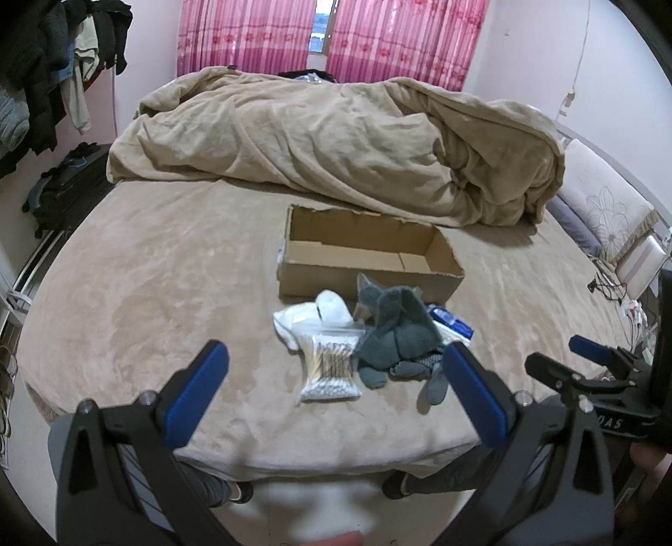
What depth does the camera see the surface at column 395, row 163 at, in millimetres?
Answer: 473 mm
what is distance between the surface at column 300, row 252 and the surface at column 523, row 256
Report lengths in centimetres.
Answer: 61 cm
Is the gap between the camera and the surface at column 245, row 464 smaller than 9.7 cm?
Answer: no
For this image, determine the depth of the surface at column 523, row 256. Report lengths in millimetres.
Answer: 575 mm
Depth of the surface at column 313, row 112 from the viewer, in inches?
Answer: 20 in
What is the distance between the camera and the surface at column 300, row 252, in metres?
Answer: 0.39 m
